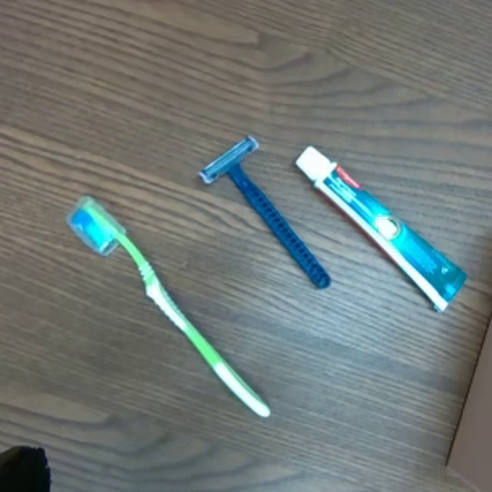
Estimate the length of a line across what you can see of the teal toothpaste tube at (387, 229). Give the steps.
True size ≈ 14.4 cm
Edges: (306, 148), (454, 295)
Size in the image = sqrt((454 - 306)^2 + (295 - 148)^2) = 209 px
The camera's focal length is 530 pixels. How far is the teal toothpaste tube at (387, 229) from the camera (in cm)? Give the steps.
Distance from the camera = focal length * true size / size in the image = 530 * 14.4 / 209 = 36.5 cm
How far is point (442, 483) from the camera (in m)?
0.368
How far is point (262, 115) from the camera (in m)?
0.369
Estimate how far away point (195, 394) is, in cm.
35.4
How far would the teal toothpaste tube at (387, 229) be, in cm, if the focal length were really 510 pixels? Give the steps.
Distance from the camera = focal length * true size / size in the image = 510 * 14.4 / 209 = 35.1 cm
